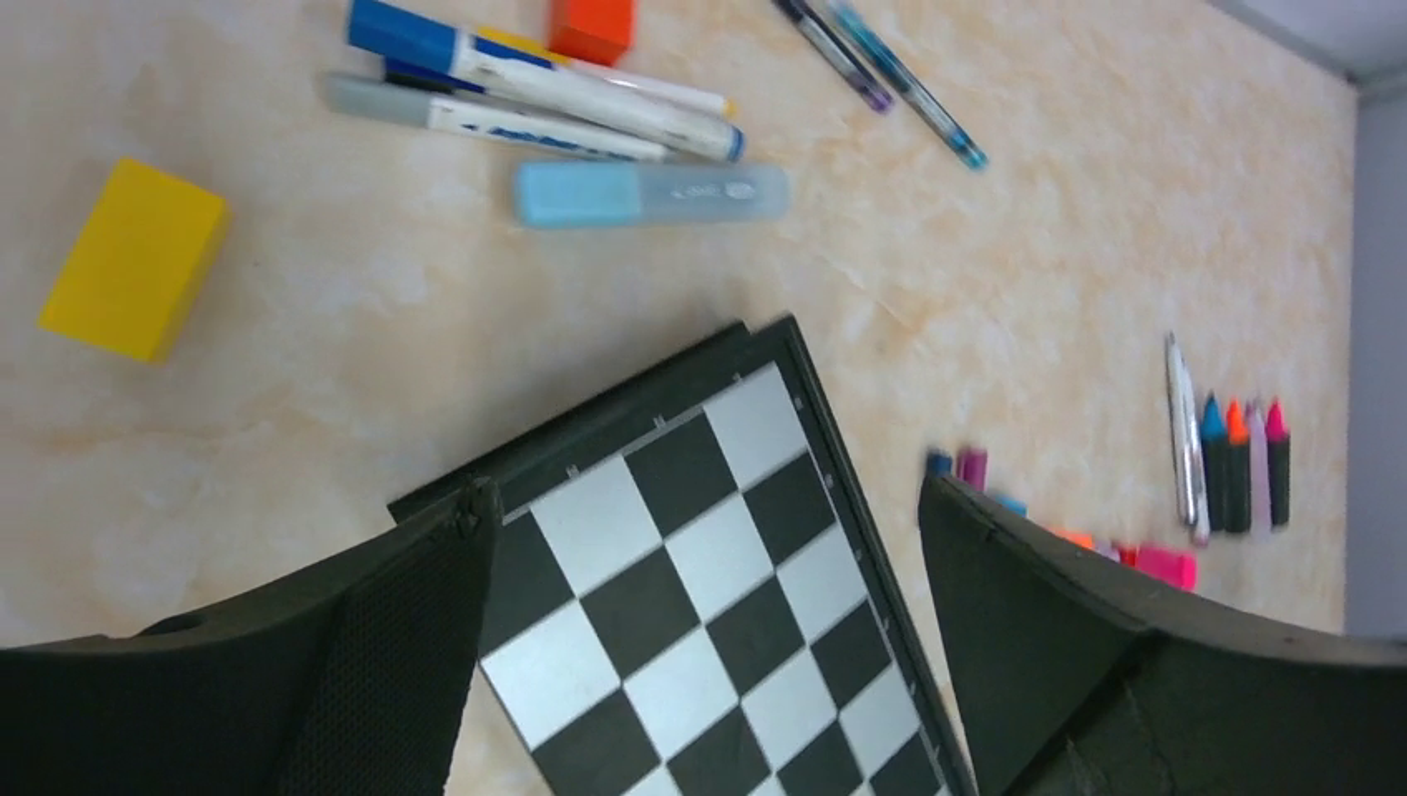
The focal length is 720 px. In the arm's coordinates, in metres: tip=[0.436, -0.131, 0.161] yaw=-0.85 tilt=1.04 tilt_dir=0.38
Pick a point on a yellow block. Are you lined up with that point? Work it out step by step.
Yellow block: pixel (133, 257)
Where the gripper would land if lowered straight down: (563, 476)
Gap right in the image ~ -0.118 m
Gap up in the image ~ 0.058 m
Image right, in the arm's axes = (cos(yaw), sin(yaw)) = (cos(-0.85), sin(-0.85)) = (0.660, -0.751)
Image up, in the arm's axes = (-sin(yaw), cos(yaw)) = (0.751, 0.660)
Move = gap right * image right + gap up * image up = -0.118 * (0.660, -0.751) + 0.058 * (0.751, 0.660) = (-0.034, 0.127) m
New position = tip + move = (0.436, -0.131) + (-0.034, 0.127) = (0.402, -0.004) m
Distance to move = sqrt((-0.034)**2 + 0.127**2) = 0.131 m
Lined up (within 0.02 m)? 0.131 >= 0.02, so no
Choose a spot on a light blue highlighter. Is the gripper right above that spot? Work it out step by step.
Light blue highlighter: pixel (647, 191)
Where the gripper would land if lowered straight down: (563, 476)
Gap right in the image ~ 0.035 m
Gap up in the image ~ 0.106 m
Image right, in the arm's axes = (cos(yaw), sin(yaw)) = (cos(-0.85), sin(-0.85)) = (0.660, -0.751)
Image up, in the arm's axes = (-sin(yaw), cos(yaw)) = (0.751, 0.660)
Move = gap right * image right + gap up * image up = 0.035 * (0.660, -0.751) + 0.106 * (0.751, 0.660) = (0.103, 0.044) m
New position = tip + move = (0.436, -0.131) + (0.103, 0.044) = (0.539, -0.087) m
Distance to move = sqrt(0.103**2 + 0.044**2) = 0.112 m
Lined up (within 0.02 m)? 0.112 >= 0.02, so no
